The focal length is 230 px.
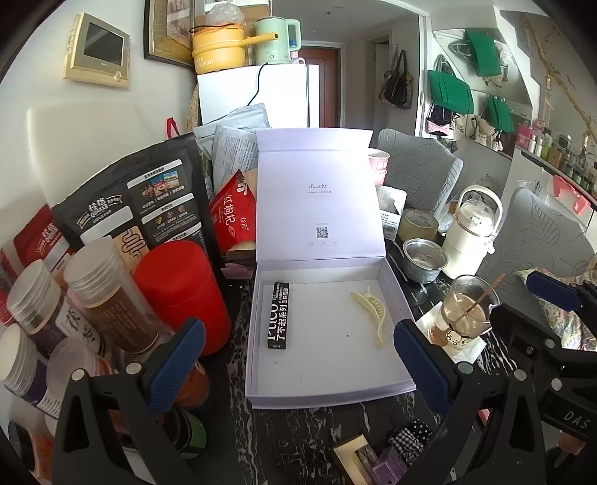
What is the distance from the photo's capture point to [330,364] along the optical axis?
0.291 metres

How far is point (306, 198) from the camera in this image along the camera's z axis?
402mm

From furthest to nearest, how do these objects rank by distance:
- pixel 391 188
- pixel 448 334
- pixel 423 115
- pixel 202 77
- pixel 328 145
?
pixel 423 115 → pixel 202 77 → pixel 391 188 → pixel 328 145 → pixel 448 334

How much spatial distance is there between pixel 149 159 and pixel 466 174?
8.113 feet

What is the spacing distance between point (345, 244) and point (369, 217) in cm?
7.1

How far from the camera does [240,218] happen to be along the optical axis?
39.6cm

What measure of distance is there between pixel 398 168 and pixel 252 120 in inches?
22.44

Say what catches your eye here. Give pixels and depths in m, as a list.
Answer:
- red canister (179, 291): 0.222 m
- black bar-shaped pack (279, 315): 0.337 m
- cream hair clip (371, 312): 0.349 m
- white box (396, 295): 0.337 m
- desk (299, 425): 0.226 m

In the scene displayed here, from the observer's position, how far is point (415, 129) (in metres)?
1.561

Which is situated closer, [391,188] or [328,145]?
[328,145]

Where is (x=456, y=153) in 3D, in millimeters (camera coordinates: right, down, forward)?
(1538, -957, 1669)

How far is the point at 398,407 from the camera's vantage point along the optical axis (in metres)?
0.233

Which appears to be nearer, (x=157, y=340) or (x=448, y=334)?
(x=157, y=340)

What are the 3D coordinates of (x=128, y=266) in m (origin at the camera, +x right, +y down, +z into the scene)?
(-0.240, 0.019, 0.261)

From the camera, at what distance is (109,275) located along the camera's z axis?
0.134m

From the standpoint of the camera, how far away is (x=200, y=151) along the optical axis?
1.721 ft

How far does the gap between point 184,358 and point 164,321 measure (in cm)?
17.3

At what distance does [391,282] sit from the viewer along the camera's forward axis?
35.4 centimetres
